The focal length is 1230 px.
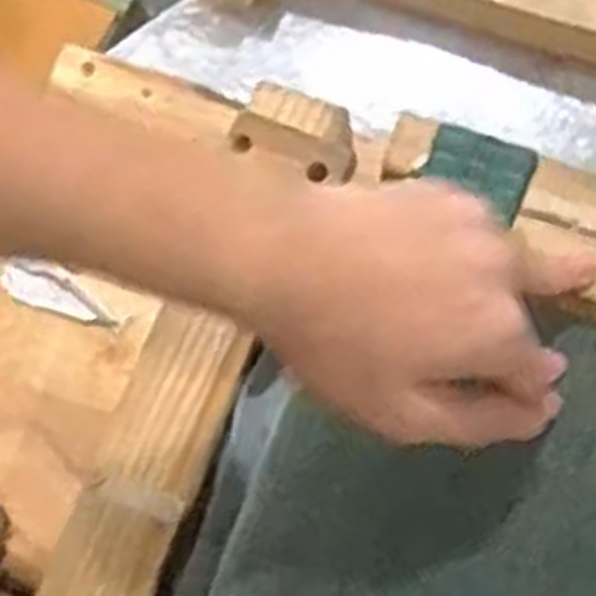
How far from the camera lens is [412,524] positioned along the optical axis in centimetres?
50.4

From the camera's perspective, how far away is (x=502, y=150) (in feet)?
1.873

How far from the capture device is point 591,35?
0.608 meters

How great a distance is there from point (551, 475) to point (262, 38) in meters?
0.291

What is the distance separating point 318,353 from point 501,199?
6.56 inches

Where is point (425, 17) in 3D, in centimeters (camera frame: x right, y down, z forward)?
(6.7, -14.7, 64.0)

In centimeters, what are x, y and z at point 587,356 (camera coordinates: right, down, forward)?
(12.7, 2.6, 52.8)

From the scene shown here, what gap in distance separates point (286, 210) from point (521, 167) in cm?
17.9

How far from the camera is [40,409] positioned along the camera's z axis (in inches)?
23.96

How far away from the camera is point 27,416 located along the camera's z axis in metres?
0.609

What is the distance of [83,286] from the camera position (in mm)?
614

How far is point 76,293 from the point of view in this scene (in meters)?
0.613

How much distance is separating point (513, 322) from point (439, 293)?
0.031 metres

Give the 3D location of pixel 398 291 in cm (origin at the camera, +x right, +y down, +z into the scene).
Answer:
(3.5, -0.2, 42.7)

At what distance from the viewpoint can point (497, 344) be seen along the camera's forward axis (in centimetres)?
44.0

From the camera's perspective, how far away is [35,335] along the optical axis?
0.610 meters
